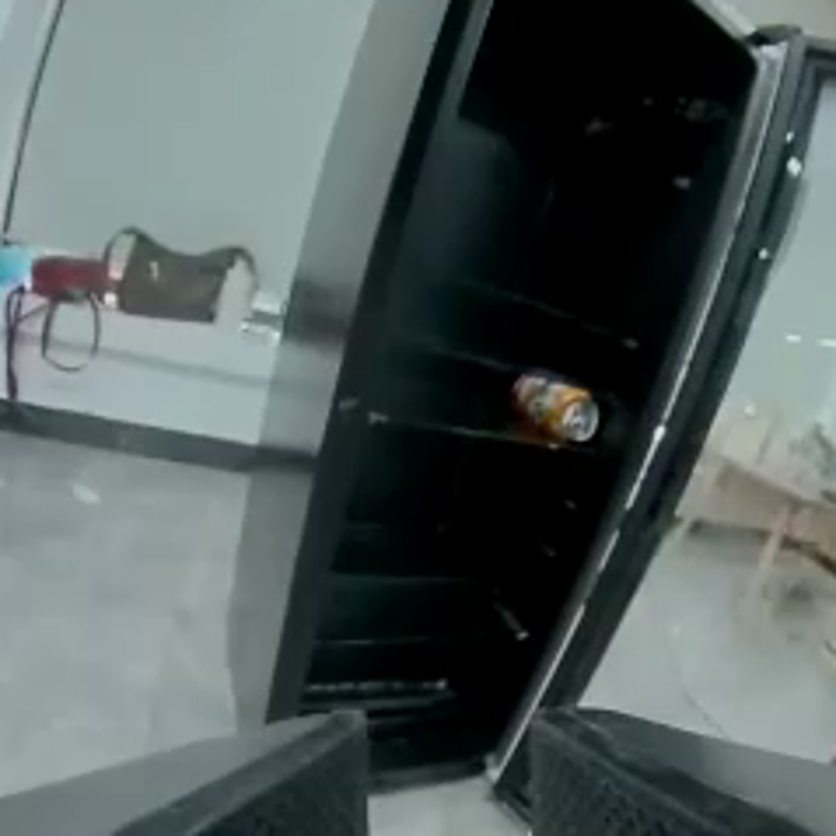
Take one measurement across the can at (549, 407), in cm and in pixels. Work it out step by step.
Physical span ≈ 11.2 cm
Opposite edges: (513, 394), (598, 426)
Apparent span = √((598 − 513)² + (426 − 394)²) = 91 px
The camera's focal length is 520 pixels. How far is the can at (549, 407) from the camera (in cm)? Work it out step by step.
Depth = focal length × physical span / apparent span = 520 × 11.2 / 91 = 64.0 cm
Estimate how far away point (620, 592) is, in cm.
61.9
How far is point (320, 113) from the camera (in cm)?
135.7
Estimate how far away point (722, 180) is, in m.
0.516
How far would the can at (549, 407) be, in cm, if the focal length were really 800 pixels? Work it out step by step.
Depth = focal length × physical span / apparent span = 800 × 11.2 / 91 = 98.5 cm
